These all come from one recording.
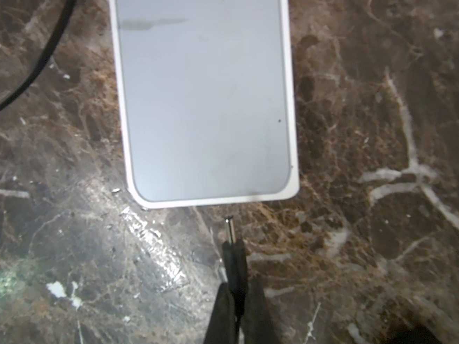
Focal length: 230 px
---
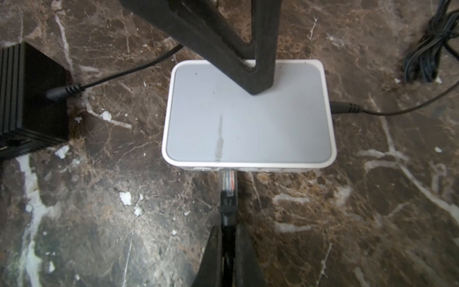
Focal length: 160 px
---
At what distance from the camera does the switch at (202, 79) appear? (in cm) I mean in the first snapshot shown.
9.2

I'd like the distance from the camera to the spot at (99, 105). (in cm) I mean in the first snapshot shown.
12.0

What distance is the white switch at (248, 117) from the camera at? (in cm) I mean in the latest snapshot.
10.1

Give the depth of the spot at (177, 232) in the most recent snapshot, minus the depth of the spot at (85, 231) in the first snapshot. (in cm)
-2.3

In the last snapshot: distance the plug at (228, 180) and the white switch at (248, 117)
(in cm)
3.9

